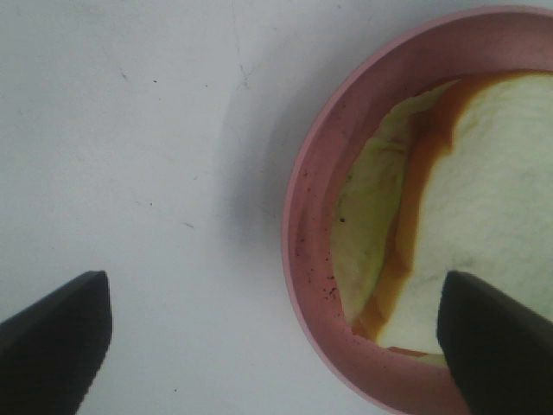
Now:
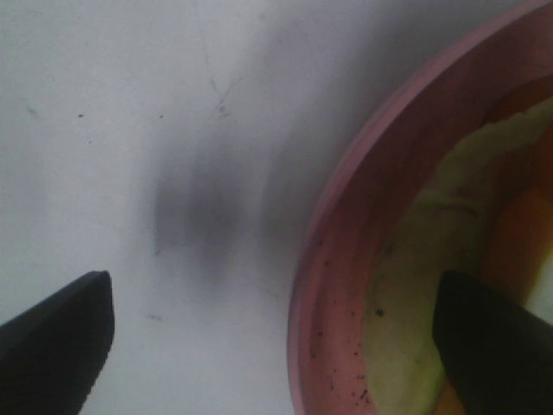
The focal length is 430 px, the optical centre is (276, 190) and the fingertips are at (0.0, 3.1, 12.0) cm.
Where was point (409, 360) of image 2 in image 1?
[361, 253]
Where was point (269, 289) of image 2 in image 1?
[270, 210]
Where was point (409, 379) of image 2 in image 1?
[360, 265]
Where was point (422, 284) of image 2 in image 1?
[369, 200]
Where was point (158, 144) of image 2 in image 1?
[202, 104]
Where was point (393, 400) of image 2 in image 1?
[350, 281]
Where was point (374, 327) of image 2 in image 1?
[339, 229]
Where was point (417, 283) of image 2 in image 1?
[366, 199]
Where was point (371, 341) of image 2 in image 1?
[337, 239]
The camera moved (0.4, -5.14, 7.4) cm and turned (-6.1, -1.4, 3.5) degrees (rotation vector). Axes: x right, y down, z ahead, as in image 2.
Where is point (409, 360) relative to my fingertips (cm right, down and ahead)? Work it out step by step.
Same point in image 1: (361, 253)
Lens distortion: small
Without the rotation = (361, 253) rotated by (6.1, 1.4, -3.5) degrees = (373, 201)
Parallax in y = 201 - 360 = -159 px
Pixels from centre = 201 - 190 = 11 px
Depth = (focal length * move down - pixels from centre * move ahead) / parallax = (430 * (-5.14) - 11 * 7.4) / (-159) = (-2210.2 - 81.4) / (-159) = -2291.6 / (-159) = 14.4 cm
Right of the camera = (x - centre x) * depth / focal length = (409 - 276) * 14.4 / 430 = 4.5 cm
Down from the camera = (y - centre y) * depth / focal length = (360 - 190) * 14.4 / 430 = 5.7 cm
From the fingertips = (right, down, depth) - fingertips = (4.5, 5.7, 14.4) - (0.0, 3.1, 12.0) = (4.5, 2.6, 2.4) cm
Is that point where the fingertips would close? no
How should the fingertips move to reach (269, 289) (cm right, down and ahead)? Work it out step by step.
Same point in image 1: (270, 210)
Lens distortion: small
Without the rotation = (270, 210) rotated by (6.1, 1.4, -3.5) degrees = (280, 164)
Parallax in y = 164 - 289 = -125 px
Pixels from centre = 164 - 190 = -26 px
Depth = (focal length * move down - pixels from centre * move ahead) / parallax = (430 * (-5.14) - (-26) * 7.4) / (-125) = (-2210.2 - (-192.4)) / (-125) = -2017.8 / (-125) = 16.1 cm
Right of the camera = (x - centre x) * depth / focal length = (269 - 276) * 16.1 / 430 = -0.3 cm
Down from the camera = (y - centre y) * depth / focal length = (289 - 190) * 16.1 / 430 = 3.7 cm
From the fingertips = (right, down, depth) - fingertips = (-0.3, 3.7, 16.1) - (0.0, 3.1, 12.0) = (-0.3, 0.6, 4.1) cm
Is that point where the fingertips would close? no
